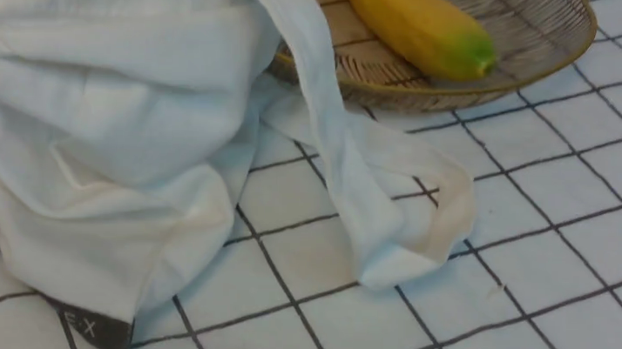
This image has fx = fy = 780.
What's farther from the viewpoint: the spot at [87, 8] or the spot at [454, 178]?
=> spot at [454, 178]
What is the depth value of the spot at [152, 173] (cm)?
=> 30.9
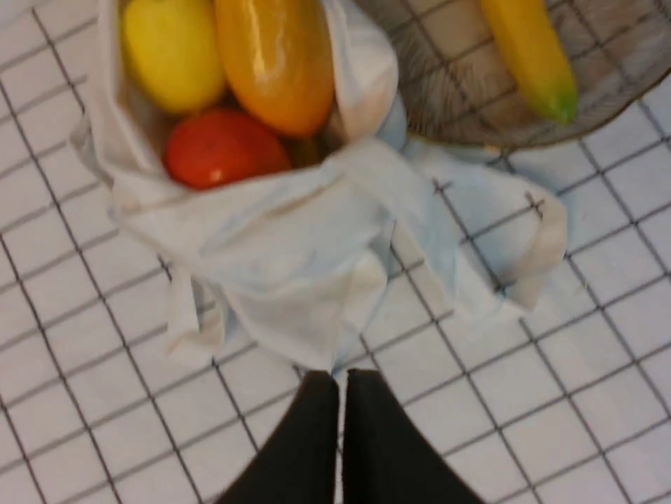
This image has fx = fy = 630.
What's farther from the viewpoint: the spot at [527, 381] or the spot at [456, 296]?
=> spot at [527, 381]
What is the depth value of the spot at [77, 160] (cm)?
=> 44.5
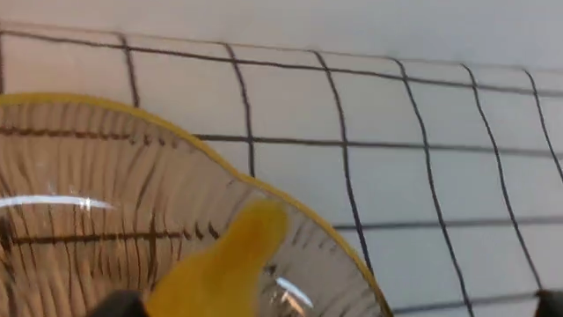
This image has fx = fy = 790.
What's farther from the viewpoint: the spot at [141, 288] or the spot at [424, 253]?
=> spot at [424, 253]
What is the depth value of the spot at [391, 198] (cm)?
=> 37.7
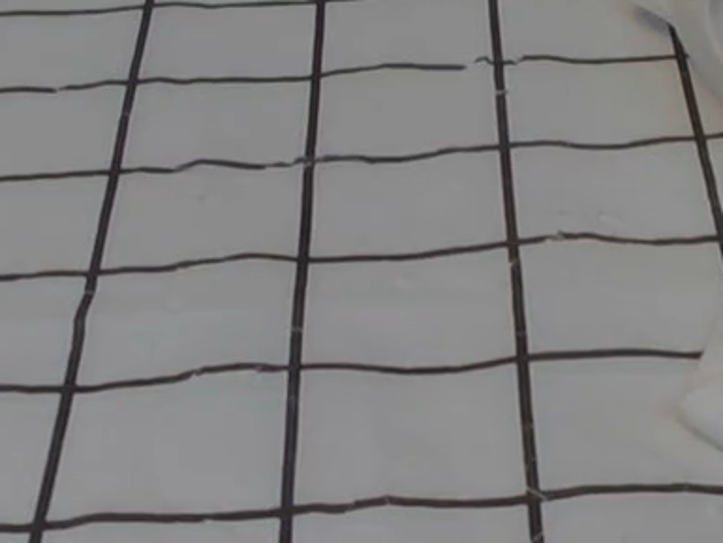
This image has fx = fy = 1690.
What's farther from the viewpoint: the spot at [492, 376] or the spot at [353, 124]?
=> spot at [353, 124]
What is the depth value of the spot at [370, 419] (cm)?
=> 33.0
